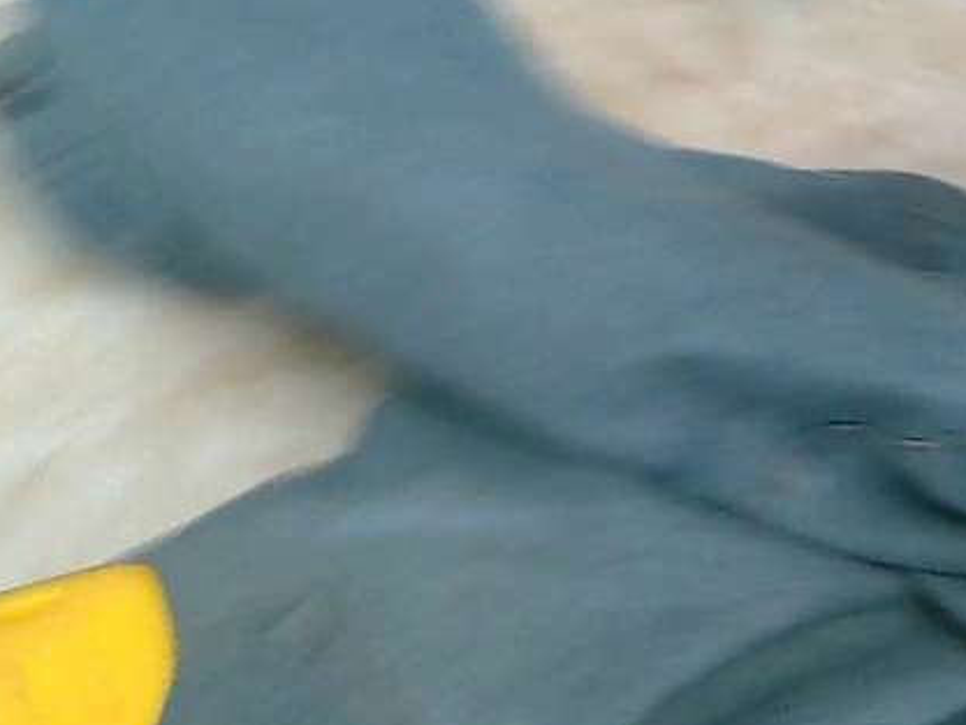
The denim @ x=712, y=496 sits 8.0in from the gripper's fingertips.
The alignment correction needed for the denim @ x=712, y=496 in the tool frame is 1.4in right and 4.6in down.
